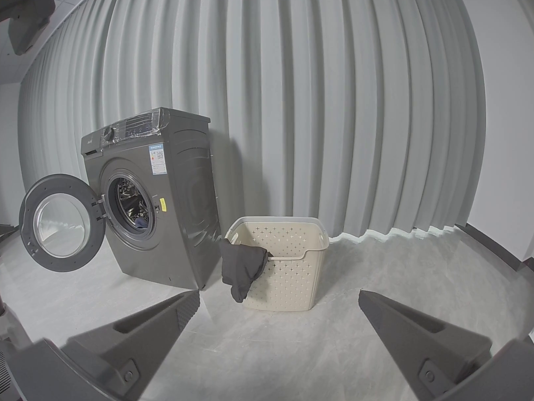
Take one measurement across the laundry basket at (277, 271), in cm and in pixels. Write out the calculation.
True span ≈ 41.9 cm
Edges: (277, 217), (277, 310)
Apparent span = 310 - 217 = 93 px
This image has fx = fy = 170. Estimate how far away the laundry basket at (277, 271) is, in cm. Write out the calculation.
Distance from the camera = focal length * true span / apparent span = 170 * 41.9 / 93 = 76.6 cm
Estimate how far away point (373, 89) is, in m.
0.838
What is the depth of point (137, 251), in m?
0.717
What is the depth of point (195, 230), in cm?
74.8
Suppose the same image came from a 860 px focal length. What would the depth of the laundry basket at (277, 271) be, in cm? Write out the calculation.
Distance from the camera = focal length * true span / apparent span = 860 * 41.9 / 93 = 387.5 cm
